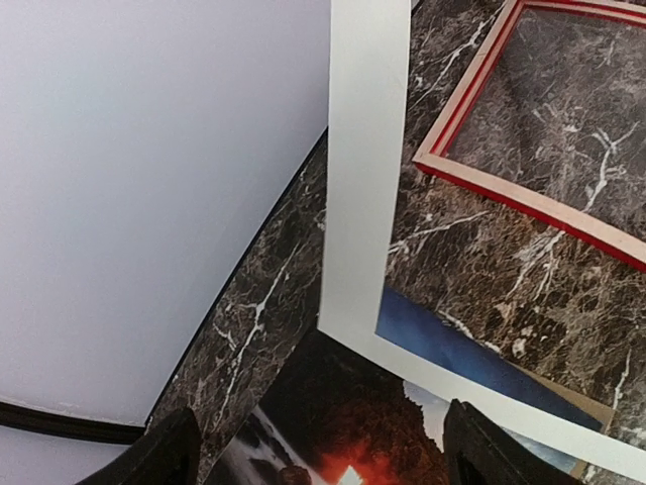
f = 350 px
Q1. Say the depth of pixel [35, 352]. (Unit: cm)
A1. 38.8 centimetres

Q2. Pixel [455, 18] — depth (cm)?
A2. 43.2 centimetres

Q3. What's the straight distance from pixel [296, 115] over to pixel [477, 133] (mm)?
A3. 271 millimetres

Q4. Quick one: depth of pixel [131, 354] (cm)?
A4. 49.5 centimetres

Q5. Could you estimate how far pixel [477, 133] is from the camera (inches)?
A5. 13.5 inches

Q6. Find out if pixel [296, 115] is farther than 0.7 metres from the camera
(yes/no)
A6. no

